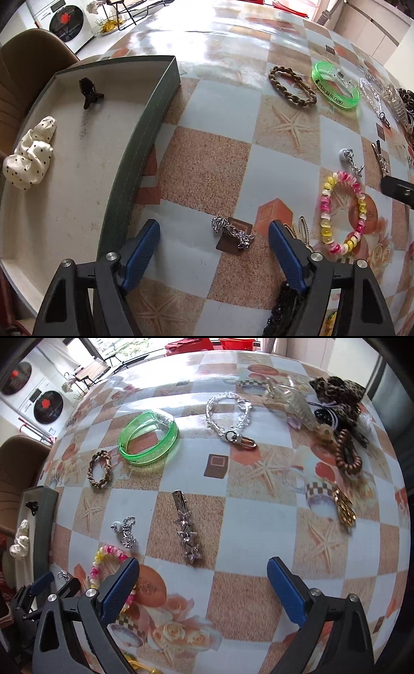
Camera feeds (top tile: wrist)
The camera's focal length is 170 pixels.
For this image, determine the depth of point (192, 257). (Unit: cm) approximately 11.2 cm
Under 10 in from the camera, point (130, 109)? yes
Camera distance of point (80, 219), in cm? approximately 11.7 cm
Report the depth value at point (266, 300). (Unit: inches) approximately 3.8 in
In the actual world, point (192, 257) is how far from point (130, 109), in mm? approximately 144 mm
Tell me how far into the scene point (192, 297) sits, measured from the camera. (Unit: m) approximately 0.101 m
